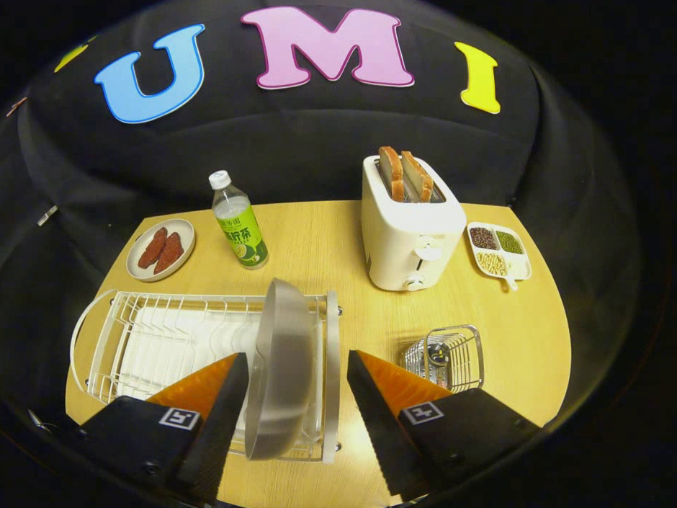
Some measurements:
How far into the scene is the surface at (148, 352), counting from the camera? Tell me briefly.
Answer:
It's 27 cm away.
How far into the scene is the green drink bottle at (237, 222), counting from the camera? Tell me briefly.
Answer:
It's 33 cm away.
How far into the scene is the white toaster at (410, 231), counting from the camera? Tell me briefly.
Answer:
It's 28 cm away.
How far into the scene is the surface at (459, 385), counting from the camera? Tell me briefly.
Answer:
It's 26 cm away.
How far into the scene is the surface at (138, 205), counting from the camera? Tell me briefly.
Answer:
It's 52 cm away.
How far into the scene is the surface at (287, 202), counting from the camera? Tell me briefly.
Answer:
It's 61 cm away.
Distance of the surface at (427, 263) from camera < 20 cm? Write 1 for yes and 0 for no.
Answer:
0
What distance separates the surface at (186, 153) from the camera? Tell me briefly.
Answer:
Around 44 cm.
